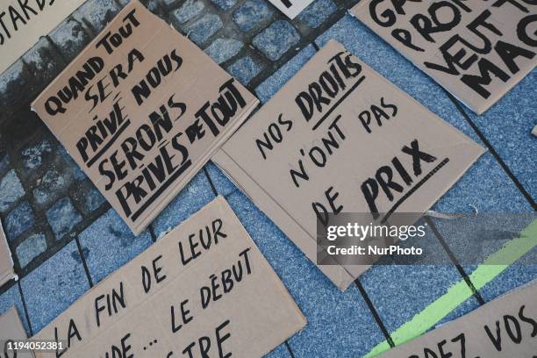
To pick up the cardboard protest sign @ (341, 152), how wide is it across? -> ~57.0 centimetres
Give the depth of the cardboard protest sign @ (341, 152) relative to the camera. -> ~145.3 centimetres
